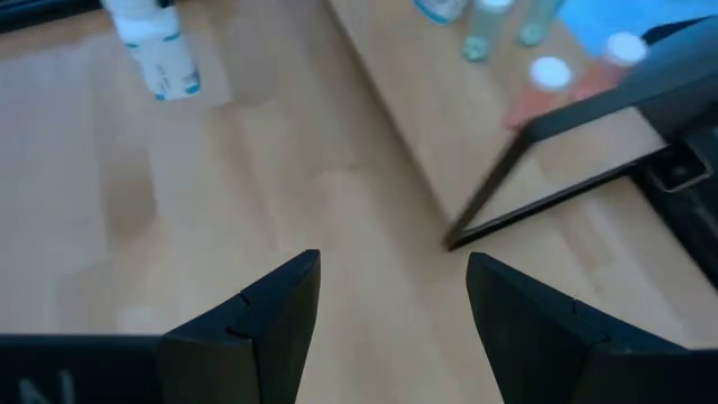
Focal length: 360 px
Q1. Would turning the camera to the right make the white cap at (550, 72) drift toward the edge of the frame?
A1. No

Q2. A point further along the ray from the white bottle at (146, 21) past the white cap at (550, 72) lies on which side of the white cap at (550, 72), left or right?
A2. Right

Q3. If the image is rotated 180 degrees, which side of the white bottle at (146, 21) does the pale greenish bottle at (482, 27) end up on: right or left?
A3. Left

